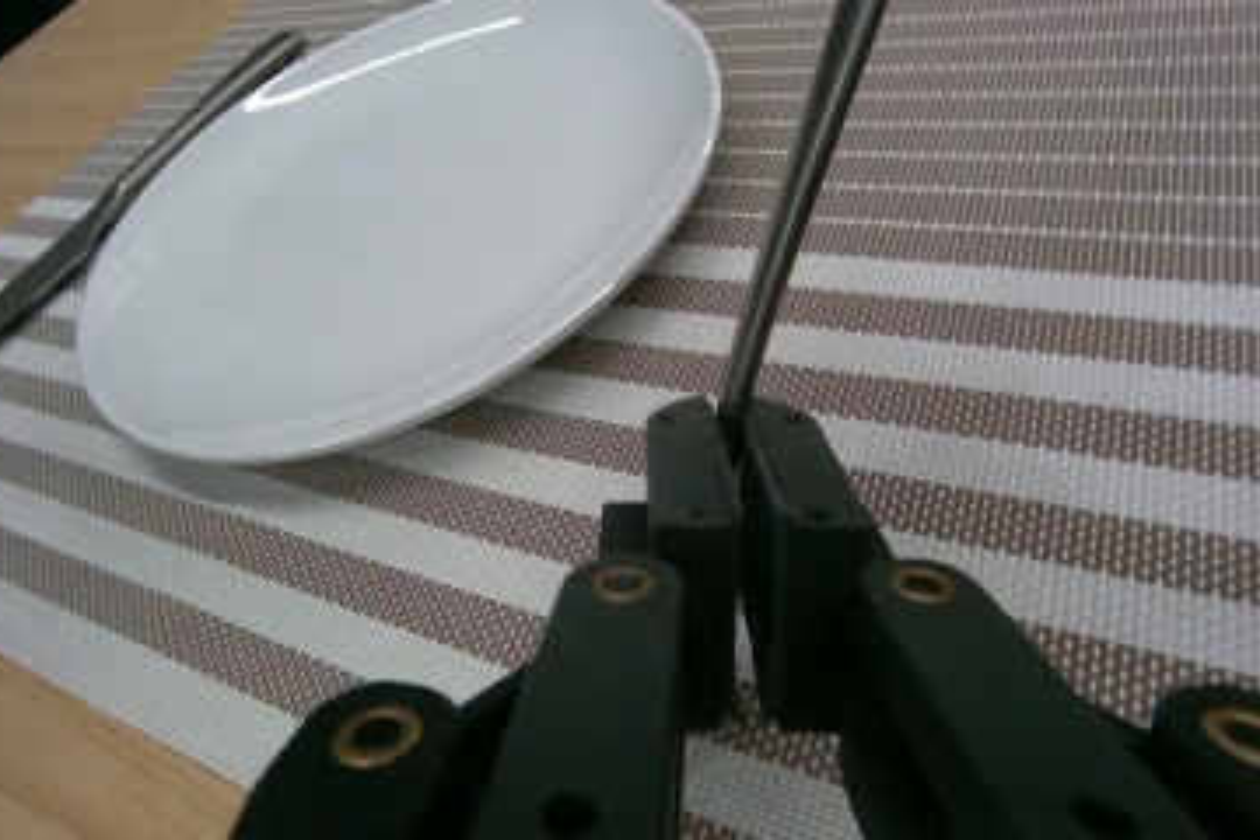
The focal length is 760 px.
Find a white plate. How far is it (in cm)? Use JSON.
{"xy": [390, 225], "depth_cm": 23.0}
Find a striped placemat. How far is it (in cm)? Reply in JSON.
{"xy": [1146, 264], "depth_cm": 15.7}
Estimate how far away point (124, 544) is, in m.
0.190
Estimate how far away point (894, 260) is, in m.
0.176
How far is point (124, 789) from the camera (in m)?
0.152
